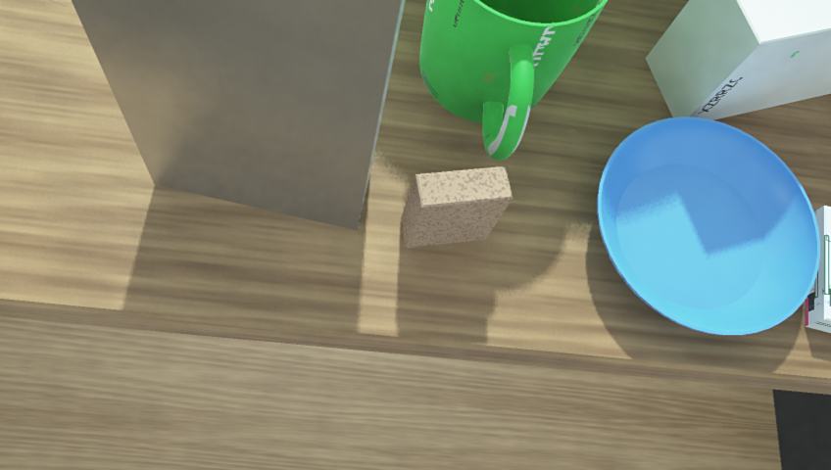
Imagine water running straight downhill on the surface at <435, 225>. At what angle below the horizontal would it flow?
90°
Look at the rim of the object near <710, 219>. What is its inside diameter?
112 mm
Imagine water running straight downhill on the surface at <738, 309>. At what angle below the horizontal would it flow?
40°
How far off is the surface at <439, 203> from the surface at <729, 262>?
167 mm
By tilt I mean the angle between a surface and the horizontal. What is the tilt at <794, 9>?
0°
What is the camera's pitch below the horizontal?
68°
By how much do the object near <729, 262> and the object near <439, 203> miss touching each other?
51 mm
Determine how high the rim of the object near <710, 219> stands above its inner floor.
19 mm
